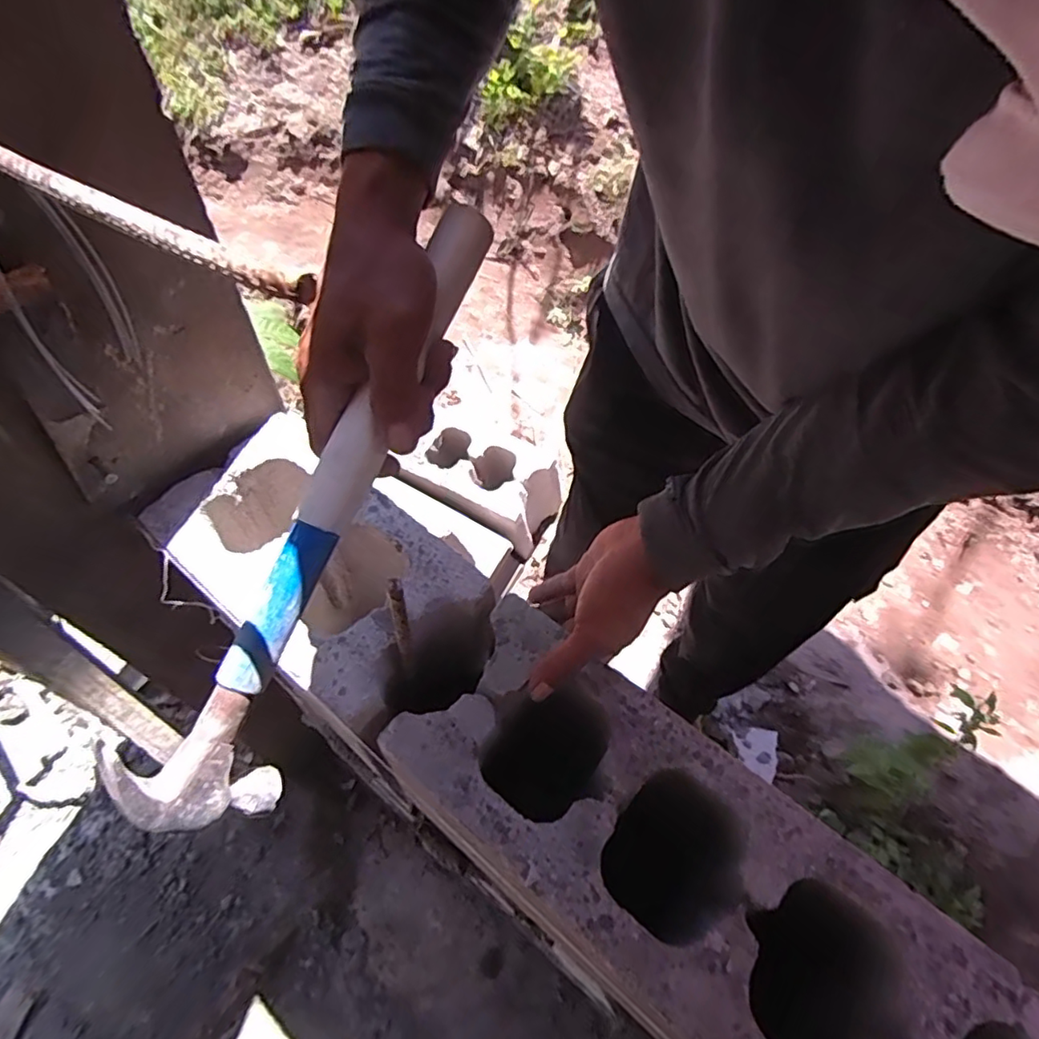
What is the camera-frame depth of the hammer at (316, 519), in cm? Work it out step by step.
Edges: (491, 224), (117, 809)
Physical size across the line of sight: about 38.9 cm
Size in pixels = sqrt((491 - 117)^2 + (809 - 224)^2) = 694 px
Focal length: about 590 px
Distance = focal length * physical size / size in pixels = 590 * 38.9 / 694 = 33.1 cm
